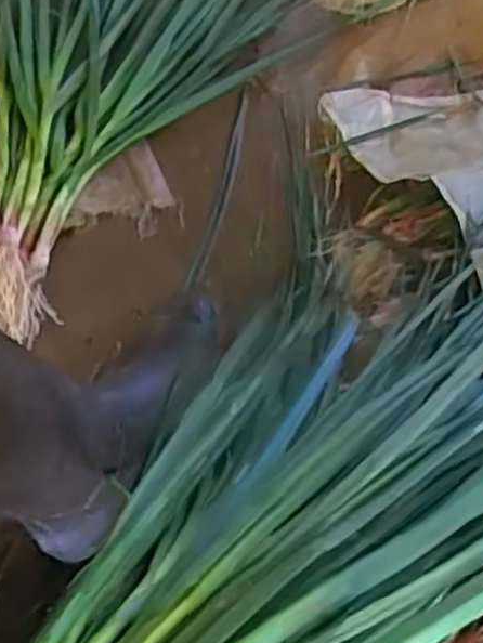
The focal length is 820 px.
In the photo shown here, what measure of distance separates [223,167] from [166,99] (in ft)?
0.300

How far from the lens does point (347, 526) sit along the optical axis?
14.25 inches

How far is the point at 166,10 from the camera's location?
2.858 feet

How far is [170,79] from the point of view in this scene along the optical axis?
83.0 centimetres

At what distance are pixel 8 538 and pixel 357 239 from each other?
1.244 ft

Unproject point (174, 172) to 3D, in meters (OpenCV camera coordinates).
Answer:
(-0.066, -0.149, 0.810)

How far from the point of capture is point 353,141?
2.620ft

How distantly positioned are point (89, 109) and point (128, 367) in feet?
0.961

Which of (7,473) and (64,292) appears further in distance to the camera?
(64,292)

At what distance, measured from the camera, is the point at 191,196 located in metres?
0.802

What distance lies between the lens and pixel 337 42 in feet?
2.868

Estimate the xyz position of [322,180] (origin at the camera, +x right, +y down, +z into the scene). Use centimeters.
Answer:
(8.2, -14.4, 81.9)

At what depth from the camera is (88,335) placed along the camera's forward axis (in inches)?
29.15

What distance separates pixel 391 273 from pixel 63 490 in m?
0.320

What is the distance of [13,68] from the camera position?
0.806 metres

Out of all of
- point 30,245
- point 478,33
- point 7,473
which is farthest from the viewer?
point 478,33

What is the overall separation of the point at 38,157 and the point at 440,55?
0.445 meters

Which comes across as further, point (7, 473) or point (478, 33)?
point (478, 33)

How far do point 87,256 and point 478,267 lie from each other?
1.198 ft

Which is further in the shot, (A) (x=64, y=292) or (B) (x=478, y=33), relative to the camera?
(B) (x=478, y=33)

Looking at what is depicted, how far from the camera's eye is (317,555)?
351 mm

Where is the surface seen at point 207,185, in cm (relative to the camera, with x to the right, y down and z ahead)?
(-3.3, -13.6, 81.1)

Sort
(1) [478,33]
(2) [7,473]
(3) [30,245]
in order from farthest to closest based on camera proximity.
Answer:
(1) [478,33]
(3) [30,245]
(2) [7,473]
